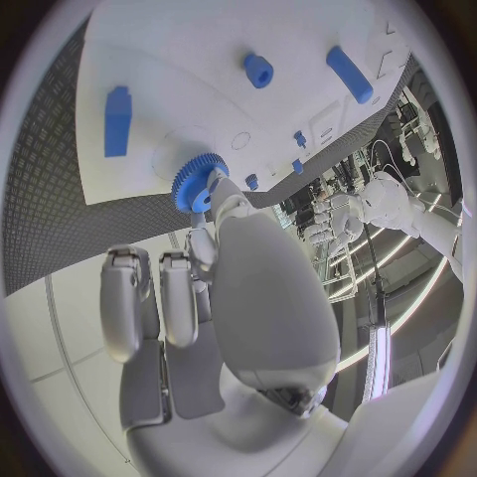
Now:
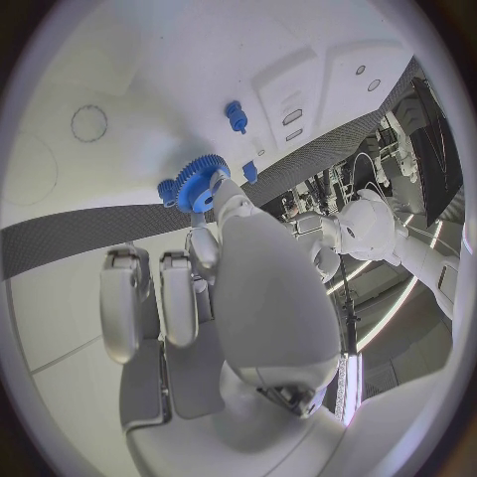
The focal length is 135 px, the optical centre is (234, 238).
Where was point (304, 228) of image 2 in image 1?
[335, 204]
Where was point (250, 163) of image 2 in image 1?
[297, 160]
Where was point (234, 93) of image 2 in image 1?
[299, 129]
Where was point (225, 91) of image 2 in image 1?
[295, 129]
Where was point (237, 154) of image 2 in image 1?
[291, 157]
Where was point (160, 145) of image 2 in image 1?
[259, 155]
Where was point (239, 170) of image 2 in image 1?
[290, 166]
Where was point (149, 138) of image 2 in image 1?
[257, 151]
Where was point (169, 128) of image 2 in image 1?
[267, 146]
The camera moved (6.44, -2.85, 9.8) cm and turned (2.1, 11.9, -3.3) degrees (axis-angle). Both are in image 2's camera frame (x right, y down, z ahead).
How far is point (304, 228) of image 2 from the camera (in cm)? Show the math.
Same point in image 1: (335, 204)
Lens distortion: too large to triangulate
Depth by eye: about 20.1 cm
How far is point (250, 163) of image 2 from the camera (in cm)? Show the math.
Same point in image 1: (297, 160)
Lens distortion: too large to triangulate
Depth by eye: about 18.7 cm
